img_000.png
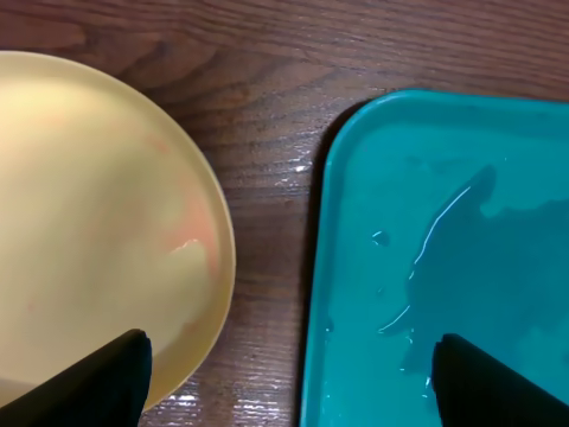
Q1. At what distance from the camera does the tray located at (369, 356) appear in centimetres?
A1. 23.5 cm

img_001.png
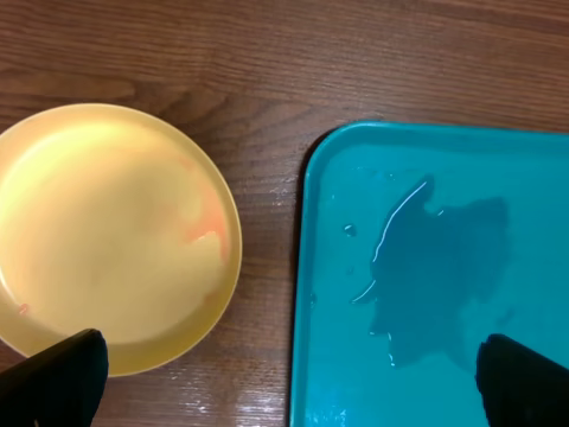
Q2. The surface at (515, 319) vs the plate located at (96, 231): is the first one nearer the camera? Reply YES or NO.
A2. NO

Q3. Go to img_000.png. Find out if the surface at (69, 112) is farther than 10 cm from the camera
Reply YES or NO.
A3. YES

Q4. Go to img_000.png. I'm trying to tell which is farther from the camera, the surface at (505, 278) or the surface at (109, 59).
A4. The surface at (505, 278)

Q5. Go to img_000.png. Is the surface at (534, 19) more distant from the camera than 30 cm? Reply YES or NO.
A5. NO

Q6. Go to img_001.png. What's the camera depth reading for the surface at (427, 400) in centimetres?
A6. 32.1 cm

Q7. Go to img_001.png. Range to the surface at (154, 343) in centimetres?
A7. 28.5 cm

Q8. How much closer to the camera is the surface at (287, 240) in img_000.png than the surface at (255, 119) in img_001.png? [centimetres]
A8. 6.7 cm

